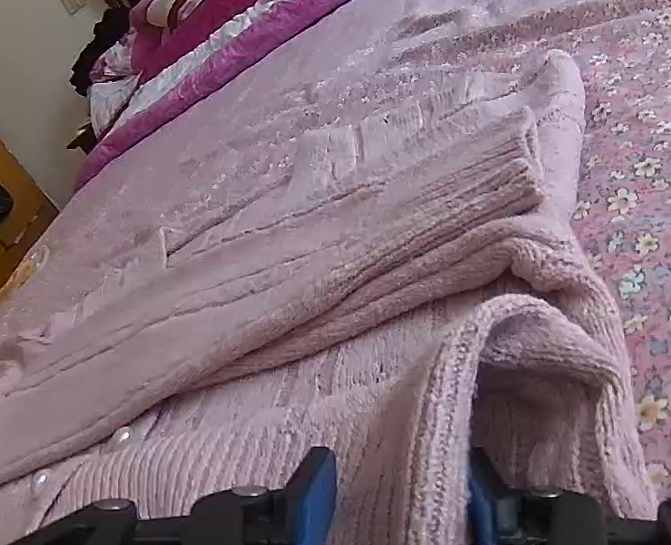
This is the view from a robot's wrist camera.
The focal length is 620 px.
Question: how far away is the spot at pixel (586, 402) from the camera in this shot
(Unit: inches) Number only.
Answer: 5.0

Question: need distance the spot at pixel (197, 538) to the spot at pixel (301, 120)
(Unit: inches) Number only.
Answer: 18.5

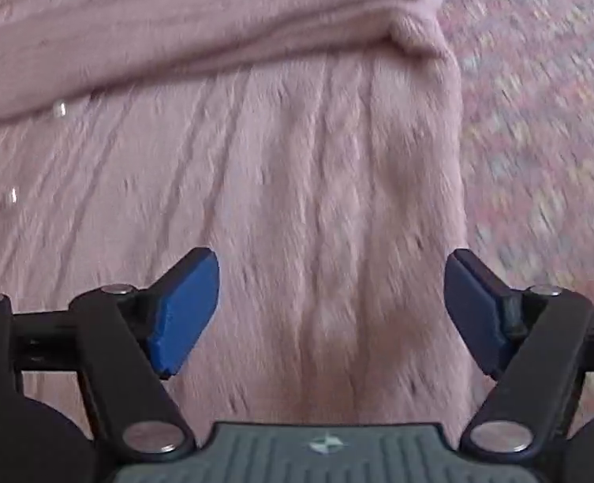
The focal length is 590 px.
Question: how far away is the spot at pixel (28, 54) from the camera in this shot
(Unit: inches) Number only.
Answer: 14.9

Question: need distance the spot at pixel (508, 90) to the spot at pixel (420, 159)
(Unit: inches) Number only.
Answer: 2.2

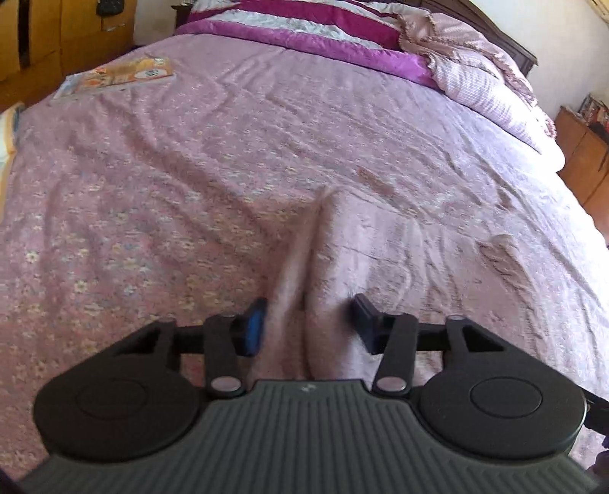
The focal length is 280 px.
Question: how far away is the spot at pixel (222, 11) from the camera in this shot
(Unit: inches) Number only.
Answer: 44.5

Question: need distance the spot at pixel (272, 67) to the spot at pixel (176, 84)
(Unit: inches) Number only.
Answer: 11.4

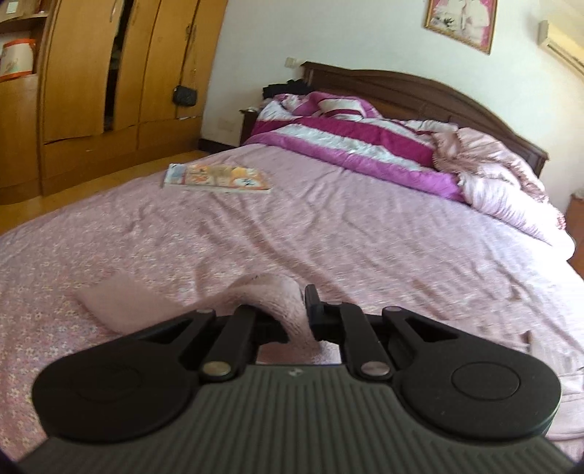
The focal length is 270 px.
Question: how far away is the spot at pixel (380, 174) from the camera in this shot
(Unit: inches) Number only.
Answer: 43.1

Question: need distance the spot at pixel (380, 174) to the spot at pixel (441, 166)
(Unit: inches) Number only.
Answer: 16.9

